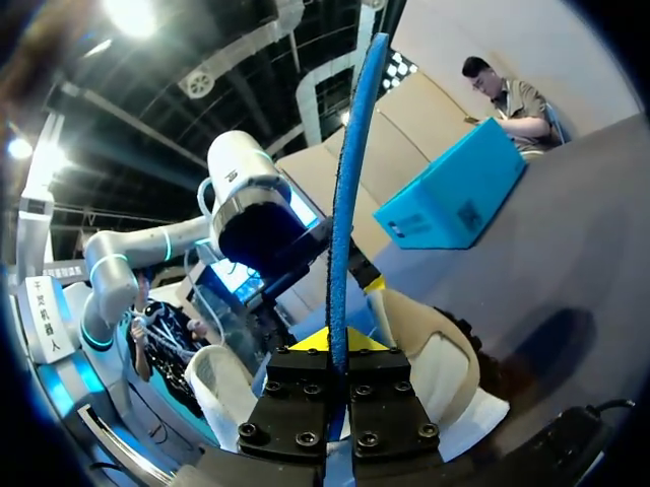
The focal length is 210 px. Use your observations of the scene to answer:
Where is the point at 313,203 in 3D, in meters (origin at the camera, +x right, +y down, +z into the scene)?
(-0.238, -0.419, 1.901)

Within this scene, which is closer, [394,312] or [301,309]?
[394,312]

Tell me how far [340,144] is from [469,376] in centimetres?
248.1

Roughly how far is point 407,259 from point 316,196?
1.550 m

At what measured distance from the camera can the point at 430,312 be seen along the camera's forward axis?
0.105m

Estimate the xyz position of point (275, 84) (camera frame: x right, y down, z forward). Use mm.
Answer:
(-1415, -3661, 3548)

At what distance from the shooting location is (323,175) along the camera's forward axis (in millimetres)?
2065

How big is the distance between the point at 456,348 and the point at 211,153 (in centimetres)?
38.7

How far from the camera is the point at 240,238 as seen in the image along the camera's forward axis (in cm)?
16.4

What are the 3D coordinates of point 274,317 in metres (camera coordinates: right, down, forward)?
(-0.064, 0.067, 0.198)

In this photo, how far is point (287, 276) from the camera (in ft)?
0.685

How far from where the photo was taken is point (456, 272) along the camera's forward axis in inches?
11.49

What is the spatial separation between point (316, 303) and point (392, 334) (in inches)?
78.71

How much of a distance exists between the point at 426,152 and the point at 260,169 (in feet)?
7.940

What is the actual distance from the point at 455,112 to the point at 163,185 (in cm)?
564.2

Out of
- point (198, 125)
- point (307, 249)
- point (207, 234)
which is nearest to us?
point (307, 249)

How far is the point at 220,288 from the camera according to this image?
2.137m

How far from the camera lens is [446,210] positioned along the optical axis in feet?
1.020

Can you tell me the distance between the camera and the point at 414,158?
2.177 metres

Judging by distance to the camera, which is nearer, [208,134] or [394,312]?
[394,312]

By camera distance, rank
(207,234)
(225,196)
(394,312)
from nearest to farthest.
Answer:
1. (394,312)
2. (225,196)
3. (207,234)

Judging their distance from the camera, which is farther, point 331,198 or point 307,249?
point 331,198

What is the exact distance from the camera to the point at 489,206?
12.36 inches
